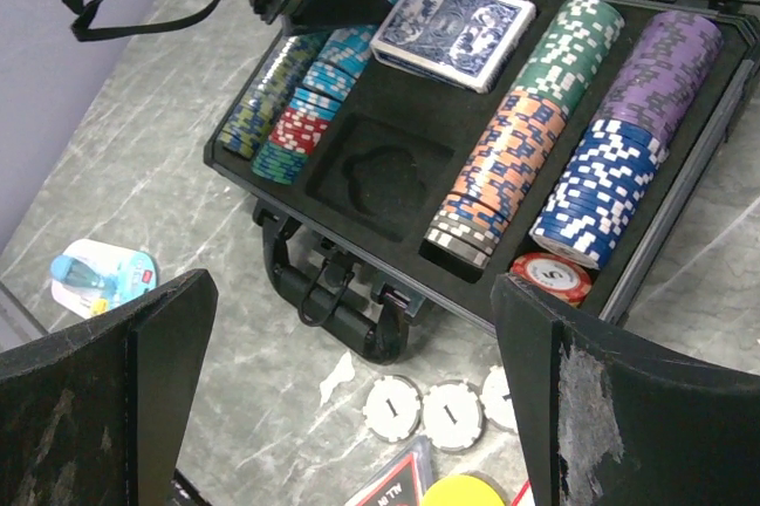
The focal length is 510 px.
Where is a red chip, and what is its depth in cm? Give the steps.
Location: (552, 275)
Edge pixels: (522, 256), (588, 292)
Size in pixels = √((588 - 522)² + (292 - 256)²) = 75 px
Actual size ≈ 3.7 cm
Depth = focal length · actual size / size in pixels = 510 · 3.7 / 75 = 25.2 cm
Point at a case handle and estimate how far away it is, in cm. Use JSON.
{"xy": [335, 295], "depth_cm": 34.9}
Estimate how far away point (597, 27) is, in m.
0.280
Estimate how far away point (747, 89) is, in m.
0.266
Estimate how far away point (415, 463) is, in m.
0.299
